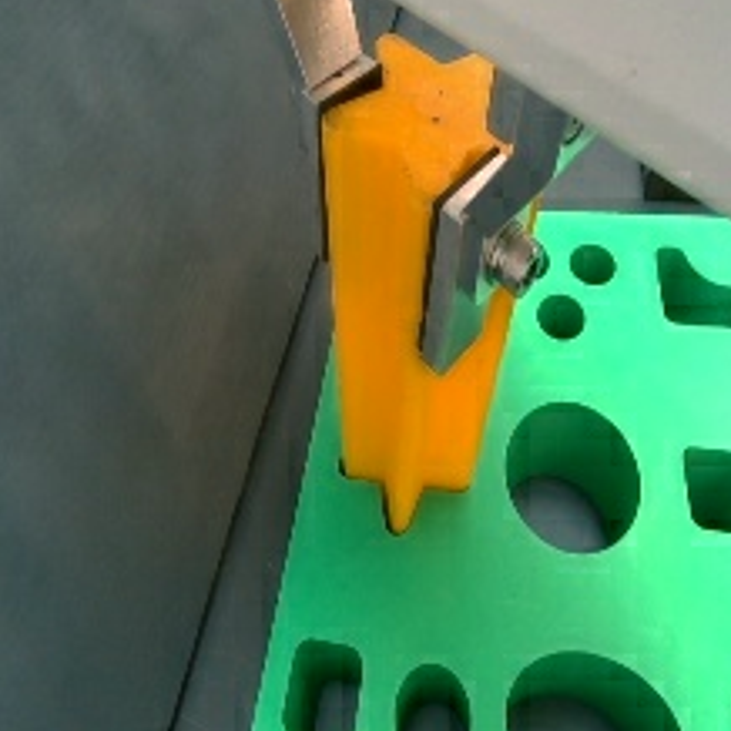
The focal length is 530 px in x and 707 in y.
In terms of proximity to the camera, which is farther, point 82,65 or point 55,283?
point 82,65

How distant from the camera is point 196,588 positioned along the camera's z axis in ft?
0.813

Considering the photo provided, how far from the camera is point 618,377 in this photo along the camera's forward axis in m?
0.226

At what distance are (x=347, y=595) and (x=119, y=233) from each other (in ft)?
0.584

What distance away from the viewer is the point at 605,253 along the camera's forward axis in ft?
0.865

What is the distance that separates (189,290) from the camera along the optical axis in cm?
28.3

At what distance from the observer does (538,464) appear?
25.4cm

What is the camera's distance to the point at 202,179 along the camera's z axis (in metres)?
0.306

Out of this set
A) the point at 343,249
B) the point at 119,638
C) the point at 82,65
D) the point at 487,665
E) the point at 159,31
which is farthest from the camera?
the point at 159,31

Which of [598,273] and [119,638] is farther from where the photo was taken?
[598,273]

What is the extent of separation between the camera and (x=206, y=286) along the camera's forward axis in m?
0.290

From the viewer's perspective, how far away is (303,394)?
1.003 feet

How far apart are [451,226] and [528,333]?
0.148 meters

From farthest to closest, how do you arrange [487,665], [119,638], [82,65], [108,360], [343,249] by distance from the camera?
[82,65] > [108,360] > [119,638] > [487,665] > [343,249]

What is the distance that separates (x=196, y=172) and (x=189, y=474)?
0.433 ft

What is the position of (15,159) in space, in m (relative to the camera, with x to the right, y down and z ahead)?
(-0.162, -0.071, 0.240)

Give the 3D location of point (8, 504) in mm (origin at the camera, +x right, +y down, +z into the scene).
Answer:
(-144, 42, 206)

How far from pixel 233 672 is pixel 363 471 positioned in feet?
0.326

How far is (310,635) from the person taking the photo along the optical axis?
0.635 feet

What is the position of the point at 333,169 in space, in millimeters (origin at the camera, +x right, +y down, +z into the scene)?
(-7, -34, 124)

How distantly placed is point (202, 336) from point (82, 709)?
14.1cm

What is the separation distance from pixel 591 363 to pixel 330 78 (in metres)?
0.161

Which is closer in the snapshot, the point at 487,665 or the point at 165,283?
the point at 487,665
